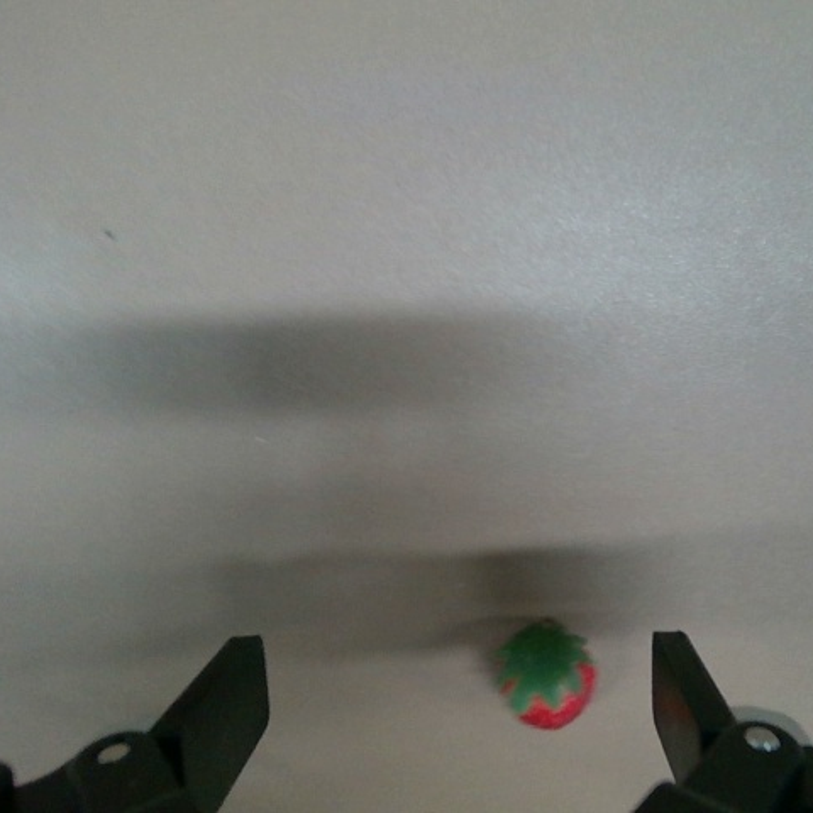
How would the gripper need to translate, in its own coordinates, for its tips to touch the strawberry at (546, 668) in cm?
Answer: right 2.4 / down 2.5 / forward 3.6
